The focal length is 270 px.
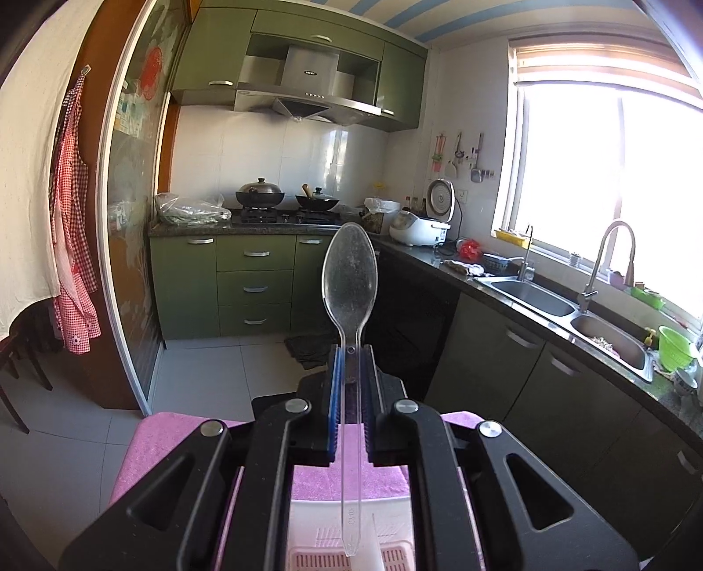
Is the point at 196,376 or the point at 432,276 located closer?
the point at 432,276

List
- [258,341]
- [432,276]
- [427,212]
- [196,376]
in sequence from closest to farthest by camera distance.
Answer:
[432,276] → [196,376] → [427,212] → [258,341]

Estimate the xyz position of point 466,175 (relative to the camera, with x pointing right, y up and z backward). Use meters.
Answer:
(0.763, 0.726, -1.528)

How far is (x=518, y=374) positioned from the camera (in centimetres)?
73.5

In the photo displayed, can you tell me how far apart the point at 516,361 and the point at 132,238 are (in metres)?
1.687

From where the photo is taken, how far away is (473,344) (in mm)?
923

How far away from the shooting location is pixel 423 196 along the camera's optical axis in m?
1.840

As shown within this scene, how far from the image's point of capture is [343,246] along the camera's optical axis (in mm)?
154

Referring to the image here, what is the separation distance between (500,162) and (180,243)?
6.221 feet

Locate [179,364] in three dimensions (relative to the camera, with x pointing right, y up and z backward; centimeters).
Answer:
(-103.4, -47.0, -137.2)

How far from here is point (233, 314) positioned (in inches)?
62.29

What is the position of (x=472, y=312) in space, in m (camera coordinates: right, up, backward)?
(0.462, -0.090, -0.929)

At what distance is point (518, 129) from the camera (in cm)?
121.5

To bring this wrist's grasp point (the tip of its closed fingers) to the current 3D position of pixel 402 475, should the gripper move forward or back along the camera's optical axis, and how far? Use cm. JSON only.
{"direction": "forward", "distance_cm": 17.7}

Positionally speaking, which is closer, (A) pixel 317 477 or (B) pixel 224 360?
(A) pixel 317 477

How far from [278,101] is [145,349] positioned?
1.675 metres

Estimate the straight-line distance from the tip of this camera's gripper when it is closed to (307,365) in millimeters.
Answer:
1591

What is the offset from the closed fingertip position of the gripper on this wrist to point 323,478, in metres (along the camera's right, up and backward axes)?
(-0.032, -0.213, -0.157)

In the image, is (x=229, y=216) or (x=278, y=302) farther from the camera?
(x=278, y=302)

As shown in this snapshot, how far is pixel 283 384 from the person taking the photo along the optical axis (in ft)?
4.723

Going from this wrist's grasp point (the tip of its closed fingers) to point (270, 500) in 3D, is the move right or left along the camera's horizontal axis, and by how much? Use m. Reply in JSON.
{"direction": "left", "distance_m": 0.017}

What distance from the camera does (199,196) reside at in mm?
1653

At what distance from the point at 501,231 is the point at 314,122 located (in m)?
1.567

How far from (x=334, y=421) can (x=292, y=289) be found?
1646mm

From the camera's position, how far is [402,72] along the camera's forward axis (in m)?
1.523

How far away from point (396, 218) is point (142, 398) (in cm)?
164.7

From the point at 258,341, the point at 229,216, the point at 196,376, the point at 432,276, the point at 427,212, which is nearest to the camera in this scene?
the point at 432,276
